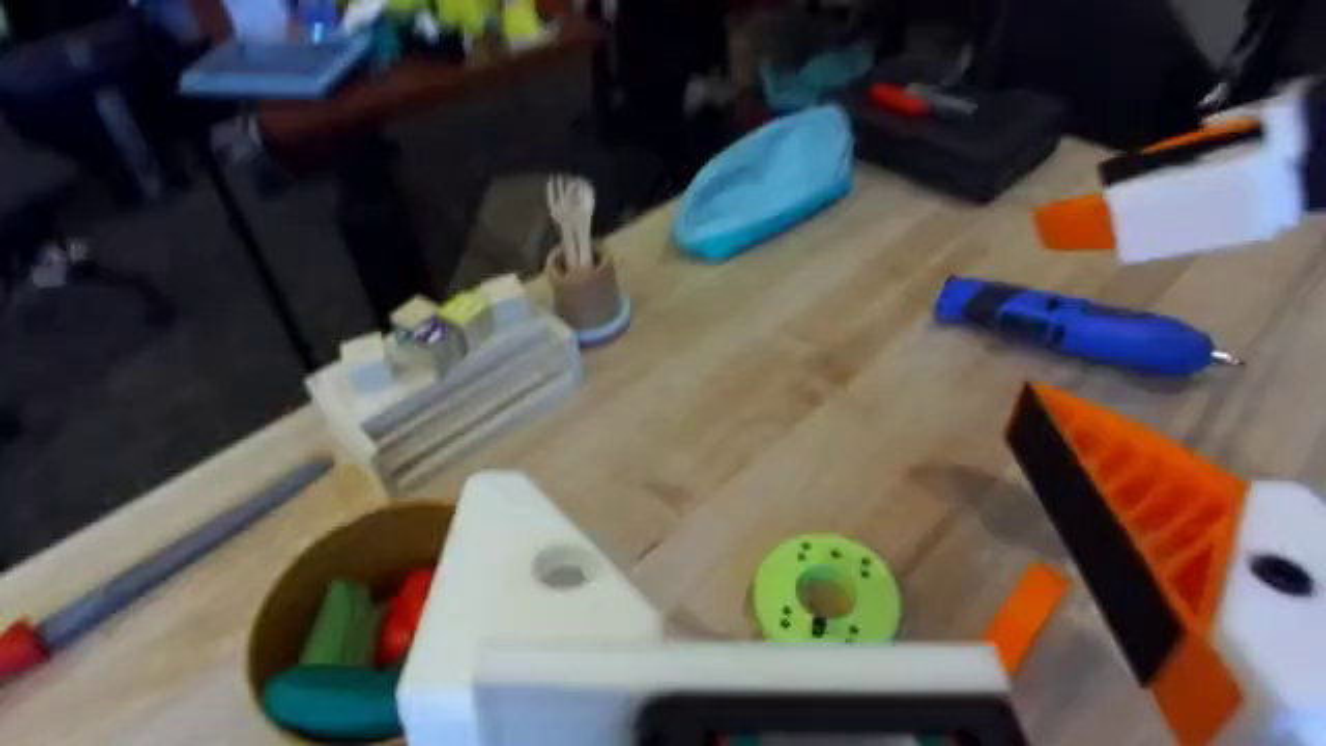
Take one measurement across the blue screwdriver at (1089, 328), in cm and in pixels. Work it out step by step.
True span: about 4.3 cm
Edges: (1084, 356), (1095, 303)
Apparent span = sqrt((1095 - 1084)^2 + (356 - 303)^2) = 54 px
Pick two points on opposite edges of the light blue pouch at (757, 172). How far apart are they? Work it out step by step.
True span: about 10.2 cm
Edges: (741, 139), (786, 228)
Apparent span = sqrt((786 - 741)^2 + (228 - 139)^2) = 100 px
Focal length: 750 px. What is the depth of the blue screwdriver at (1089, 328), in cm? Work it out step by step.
Depth = focal length * true span / apparent span = 750 * 4.3 / 54 = 59.7 cm
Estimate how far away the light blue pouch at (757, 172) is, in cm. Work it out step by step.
Depth = focal length * true span / apparent span = 750 * 10.2 / 100 = 76.5 cm
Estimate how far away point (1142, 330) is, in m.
0.582
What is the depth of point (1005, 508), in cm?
52.3
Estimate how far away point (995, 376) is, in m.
0.616
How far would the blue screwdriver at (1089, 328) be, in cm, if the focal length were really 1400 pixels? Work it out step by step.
Depth = focal length * true span / apparent span = 1400 * 4.3 / 54 = 111.5 cm
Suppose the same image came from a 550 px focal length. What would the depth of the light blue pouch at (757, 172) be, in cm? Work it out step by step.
Depth = focal length * true span / apparent span = 550 * 10.2 / 100 = 56.1 cm
